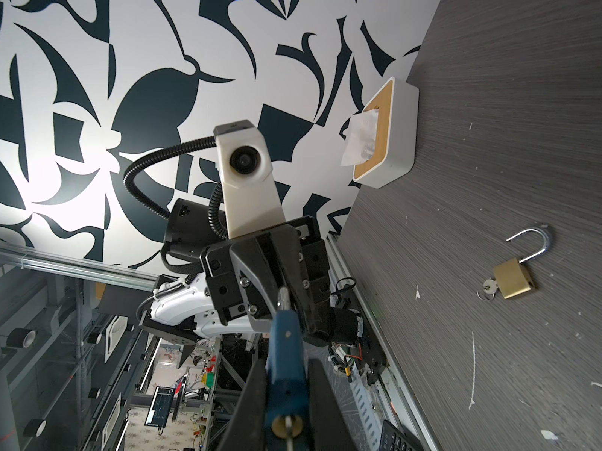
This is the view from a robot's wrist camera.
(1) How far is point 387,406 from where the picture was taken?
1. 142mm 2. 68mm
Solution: 2.
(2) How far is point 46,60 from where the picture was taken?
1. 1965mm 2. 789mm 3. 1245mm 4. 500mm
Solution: 4.
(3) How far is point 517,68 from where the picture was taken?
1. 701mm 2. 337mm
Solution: 2.
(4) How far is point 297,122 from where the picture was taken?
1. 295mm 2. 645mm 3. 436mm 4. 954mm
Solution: 2.
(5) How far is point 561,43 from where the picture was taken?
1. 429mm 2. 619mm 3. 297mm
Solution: 3.
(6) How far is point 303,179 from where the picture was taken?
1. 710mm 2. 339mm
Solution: 1.
